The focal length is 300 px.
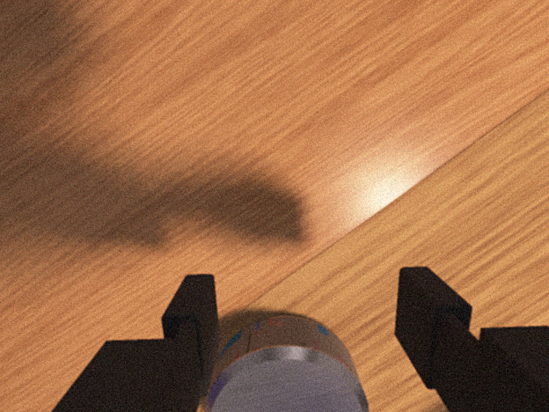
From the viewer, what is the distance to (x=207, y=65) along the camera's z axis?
0.153 m

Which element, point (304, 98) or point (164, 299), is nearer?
point (304, 98)

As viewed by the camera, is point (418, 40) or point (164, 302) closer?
point (418, 40)

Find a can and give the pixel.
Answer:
[285, 374]

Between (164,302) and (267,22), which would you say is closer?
(267,22)

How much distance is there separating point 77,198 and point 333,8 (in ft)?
0.547

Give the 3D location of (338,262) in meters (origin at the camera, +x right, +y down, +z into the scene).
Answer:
(0.036, 0.032, 0.171)

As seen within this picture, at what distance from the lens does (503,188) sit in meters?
0.163

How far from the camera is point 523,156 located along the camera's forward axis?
0.160 m

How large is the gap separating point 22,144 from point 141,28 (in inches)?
3.51

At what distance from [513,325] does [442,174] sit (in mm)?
102

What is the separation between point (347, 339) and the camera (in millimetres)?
180

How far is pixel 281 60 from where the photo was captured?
15.3cm

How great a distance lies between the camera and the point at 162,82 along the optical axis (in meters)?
0.155

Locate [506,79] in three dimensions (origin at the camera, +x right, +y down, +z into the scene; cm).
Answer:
(11.8, -6.4, 15.4)

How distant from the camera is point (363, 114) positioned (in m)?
0.157

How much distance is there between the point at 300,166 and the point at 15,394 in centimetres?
22.9

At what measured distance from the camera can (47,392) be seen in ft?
0.621
